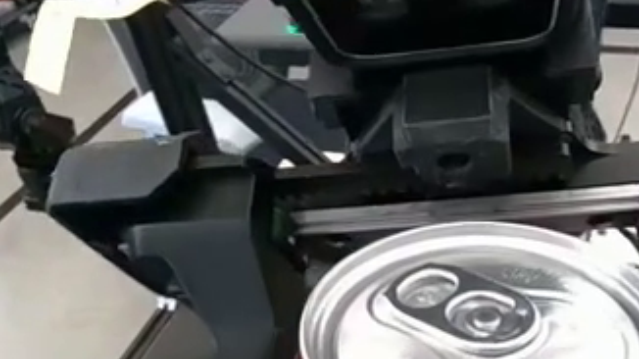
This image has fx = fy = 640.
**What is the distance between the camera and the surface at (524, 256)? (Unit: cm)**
Around 9.8 centimetres

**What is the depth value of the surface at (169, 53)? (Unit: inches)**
Around 23.9 inches

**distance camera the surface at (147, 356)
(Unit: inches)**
Around 24.1 inches

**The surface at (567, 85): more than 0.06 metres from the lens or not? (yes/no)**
Yes

